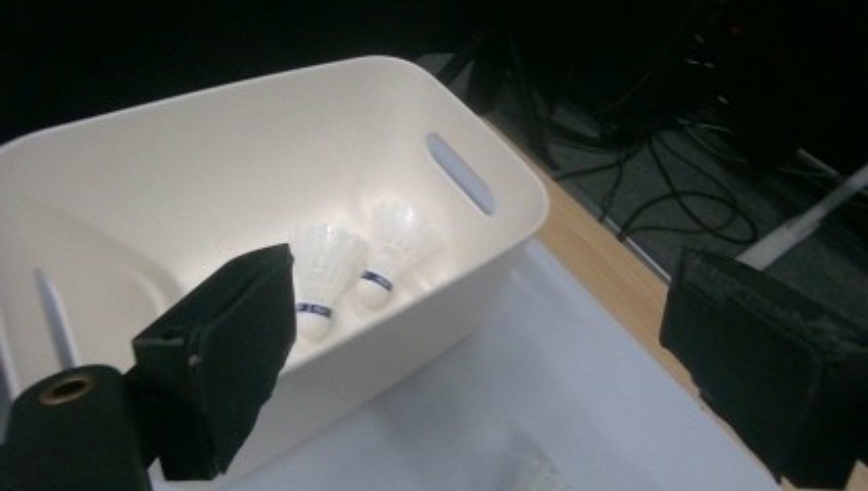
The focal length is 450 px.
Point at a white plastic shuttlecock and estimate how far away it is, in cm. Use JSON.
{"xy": [326, 246], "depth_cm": 33.3}
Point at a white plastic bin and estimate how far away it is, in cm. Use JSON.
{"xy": [154, 189], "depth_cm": 29.0}
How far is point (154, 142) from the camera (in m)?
0.267
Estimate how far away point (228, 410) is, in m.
0.068
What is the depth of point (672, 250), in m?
1.349
